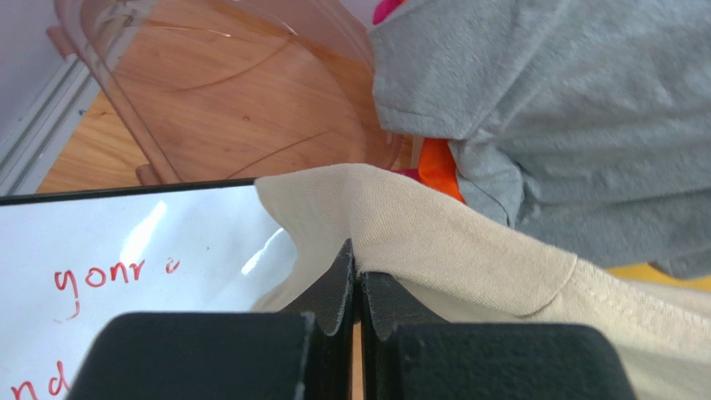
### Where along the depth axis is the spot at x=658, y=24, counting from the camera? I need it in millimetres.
278 millimetres

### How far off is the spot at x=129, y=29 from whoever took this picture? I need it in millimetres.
508 millimetres

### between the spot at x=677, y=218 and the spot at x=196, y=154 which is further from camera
the spot at x=196, y=154

